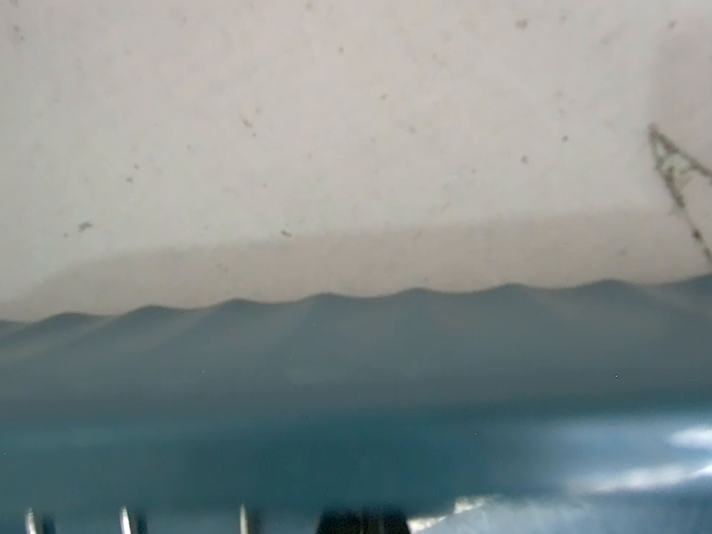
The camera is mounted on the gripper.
Q: what depth is the surface at 34,139 at
(Unit: metres) Answer in a sentence.
A: Seen from the camera, the surface at 34,139 lies at a depth of 0.092 m.
Q: Length of the straight line joining the surface at 632,197 and the surface at 430,222, in metres? Answer in a sentence.
A: The 3D distance between the surface at 632,197 and the surface at 430,222 comes to 0.035 m.
Q: From this vantage point, how far off is the surface at 430,222, in metres? Answer in a sentence.
A: By my estimate, the surface at 430,222 is 0.088 m from the camera.
Q: Estimate, in the real 3D scene, the distance from the surface at 34,139 to the surface at 327,44. (Unit: metres) Answer in a sentence.
A: The vector from the surface at 34,139 to the surface at 327,44 has a length of 0.057 m.
Q: Give me the depth of the surface at 277,29. (Unit: metres) Answer in a sentence.
A: The estimated depth of the surface at 277,29 from the camera is 0.083 m.
Q: distance from camera to the surface at 388,213, in metres? Answer in a sentence.
A: The surface at 388,213 has a depth from the camera of 0.089 m.
Q: Quick one: depth of the surface at 632,197, in metres? Answer in a sentence.
A: The range from the camera to the surface at 632,197 is 0.084 m.
Q: What is the Euclidean distance between the surface at 313,57 and the surface at 277,29, in metres? Answer in a sentence.
A: distance from the surface at 313,57 to the surface at 277,29 is roughly 0.008 m
